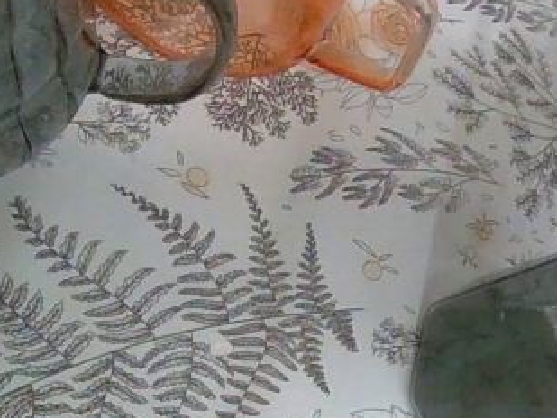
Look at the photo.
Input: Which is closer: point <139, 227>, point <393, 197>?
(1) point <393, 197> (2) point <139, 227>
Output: (2)
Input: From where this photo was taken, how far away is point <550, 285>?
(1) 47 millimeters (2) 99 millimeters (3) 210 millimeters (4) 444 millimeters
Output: (3)
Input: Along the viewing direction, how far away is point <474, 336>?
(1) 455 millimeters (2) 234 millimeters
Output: (2)
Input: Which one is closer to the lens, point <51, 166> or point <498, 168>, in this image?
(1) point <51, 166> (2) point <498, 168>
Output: (1)
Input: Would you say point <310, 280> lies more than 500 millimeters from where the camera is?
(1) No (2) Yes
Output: (1)
